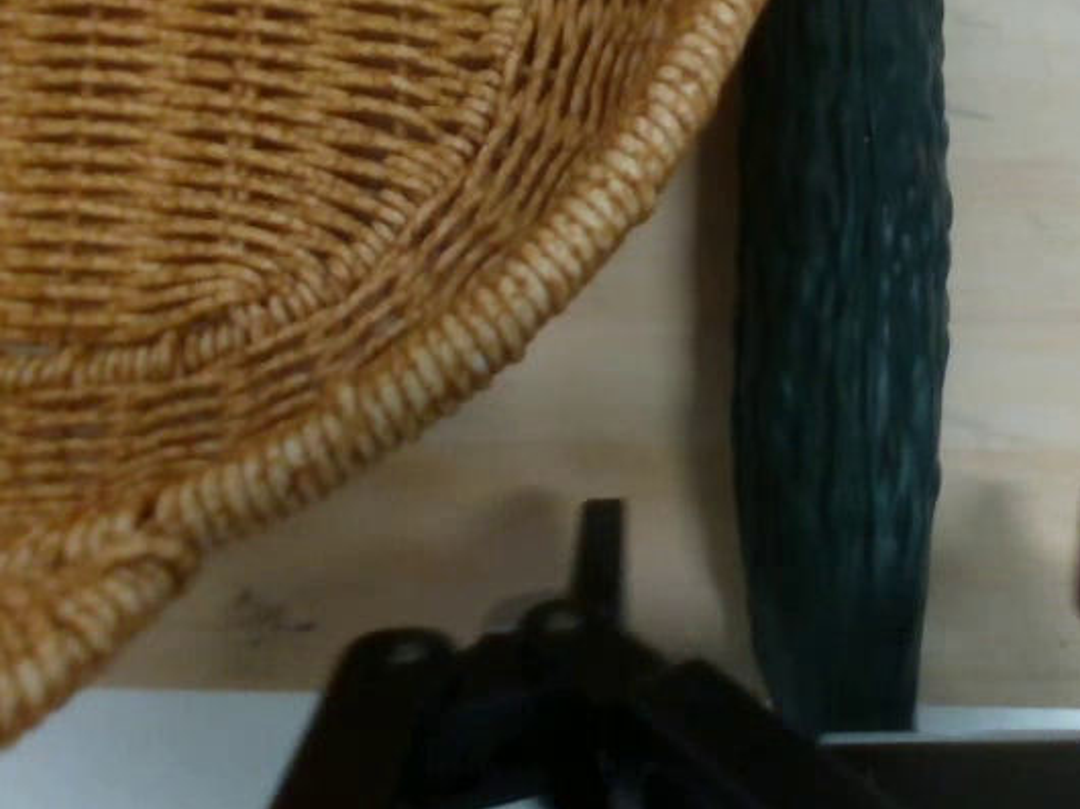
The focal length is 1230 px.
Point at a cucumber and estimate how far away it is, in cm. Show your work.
Location: (846, 322)
Opposite edges: (737, 319), (947, 326)
Size in pixels = √((947 - 737)² + (326 - 319)²) = 210 px
Actual size ≈ 3.4 cm
Distance = focal length · actual size / size in pixels = 1230 · 3.4 / 210 = 19.9 cm
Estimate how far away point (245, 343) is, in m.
0.219
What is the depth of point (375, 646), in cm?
13.6
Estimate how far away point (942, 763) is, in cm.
11.6
